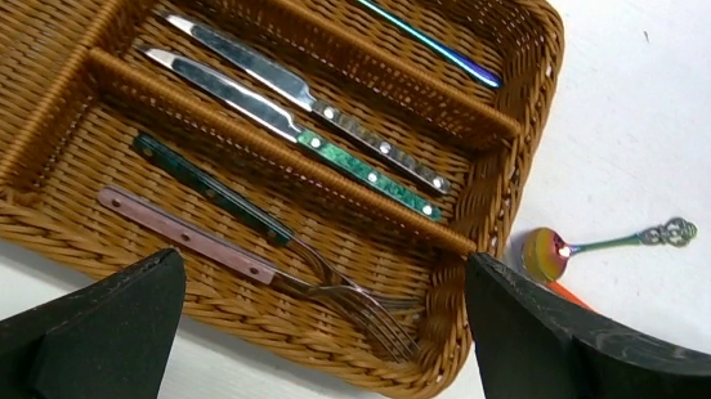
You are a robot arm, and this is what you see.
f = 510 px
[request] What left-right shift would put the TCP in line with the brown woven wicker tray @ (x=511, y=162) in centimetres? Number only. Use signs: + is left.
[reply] -11.7
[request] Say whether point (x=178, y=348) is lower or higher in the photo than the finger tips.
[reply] lower
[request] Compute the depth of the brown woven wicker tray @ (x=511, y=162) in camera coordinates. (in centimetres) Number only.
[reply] 33.3
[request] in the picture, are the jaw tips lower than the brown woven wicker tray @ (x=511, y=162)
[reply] yes
